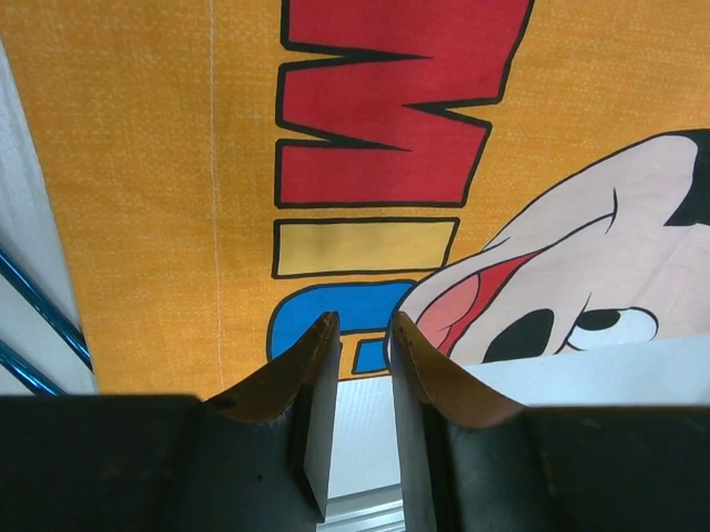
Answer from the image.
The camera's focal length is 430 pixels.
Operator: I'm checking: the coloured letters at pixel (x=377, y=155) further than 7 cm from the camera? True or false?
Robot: true
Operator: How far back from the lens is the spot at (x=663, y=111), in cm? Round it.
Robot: about 17 cm
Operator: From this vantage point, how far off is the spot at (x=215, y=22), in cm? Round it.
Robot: about 11 cm
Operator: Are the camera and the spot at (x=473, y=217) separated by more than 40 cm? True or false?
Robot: false
